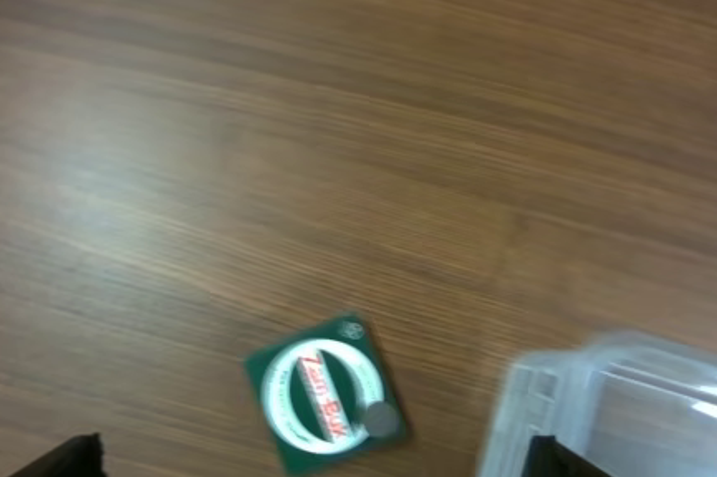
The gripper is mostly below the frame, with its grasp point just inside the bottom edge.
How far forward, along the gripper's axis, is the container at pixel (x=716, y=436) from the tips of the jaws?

approximately 15.2 cm

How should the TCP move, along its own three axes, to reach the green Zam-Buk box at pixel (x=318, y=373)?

0.1 cm to the right, 9.0 cm down, 14.7 cm forward

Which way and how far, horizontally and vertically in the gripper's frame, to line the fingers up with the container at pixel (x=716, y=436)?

21.9 cm to the right, 13.6 cm down

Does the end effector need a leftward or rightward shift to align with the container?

right

